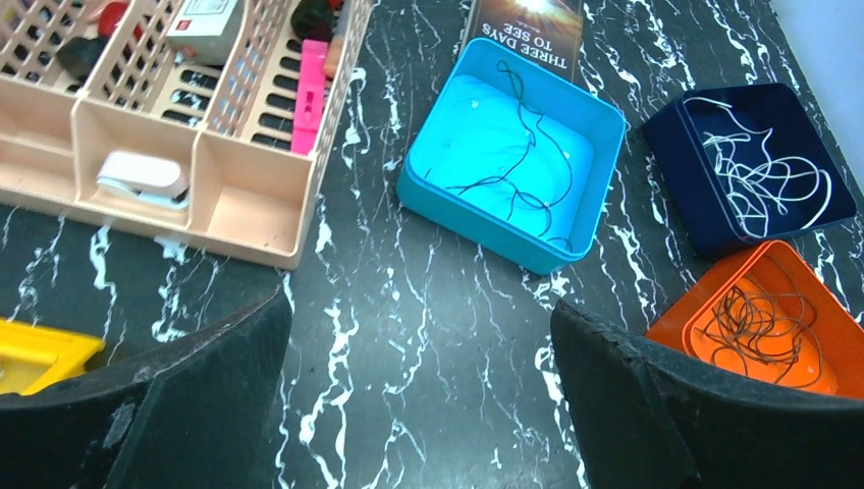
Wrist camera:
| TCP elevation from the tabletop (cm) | 24.2 |
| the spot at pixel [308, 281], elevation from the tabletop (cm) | 0.0 |
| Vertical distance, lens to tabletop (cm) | 38.6 |
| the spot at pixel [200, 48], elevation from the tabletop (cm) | 3.3 |
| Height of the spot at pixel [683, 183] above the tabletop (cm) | 2.2 |
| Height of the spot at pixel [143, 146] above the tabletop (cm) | 5.9 |
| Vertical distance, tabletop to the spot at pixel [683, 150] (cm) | 3.9 |
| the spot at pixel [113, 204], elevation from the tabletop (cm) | 3.0 |
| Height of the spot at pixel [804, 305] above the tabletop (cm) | 3.0 |
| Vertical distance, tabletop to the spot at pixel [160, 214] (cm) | 3.2 |
